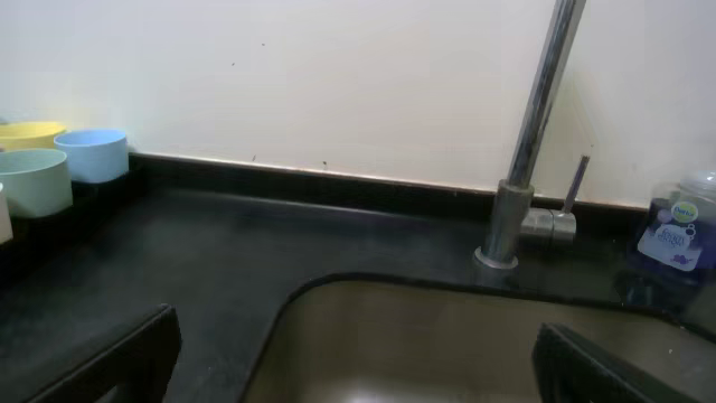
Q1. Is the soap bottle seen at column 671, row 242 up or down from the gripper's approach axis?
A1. down

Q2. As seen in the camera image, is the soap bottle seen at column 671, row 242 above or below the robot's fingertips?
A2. above

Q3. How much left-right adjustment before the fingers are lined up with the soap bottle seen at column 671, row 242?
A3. right 33.4 cm

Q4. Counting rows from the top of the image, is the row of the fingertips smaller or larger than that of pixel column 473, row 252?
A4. larger

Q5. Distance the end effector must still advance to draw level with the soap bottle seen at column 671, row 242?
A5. ~26.1 cm

